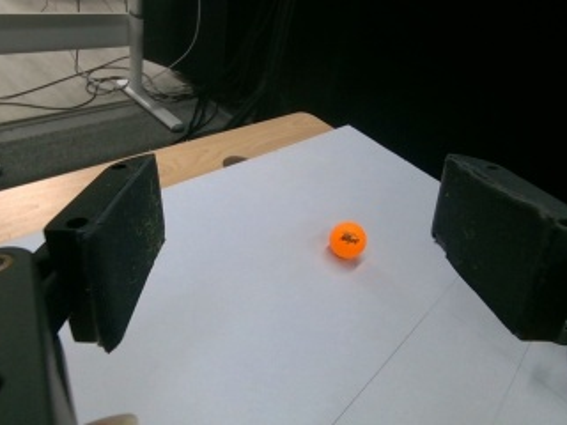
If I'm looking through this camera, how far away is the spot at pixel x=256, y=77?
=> approximately 6.0 ft
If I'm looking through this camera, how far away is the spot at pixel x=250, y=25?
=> approximately 5.6 ft
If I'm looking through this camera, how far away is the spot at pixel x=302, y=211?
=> approximately 1.6 ft
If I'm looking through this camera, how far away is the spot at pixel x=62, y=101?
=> approximately 6.1 ft
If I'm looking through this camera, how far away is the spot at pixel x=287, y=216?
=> approximately 1.5 ft
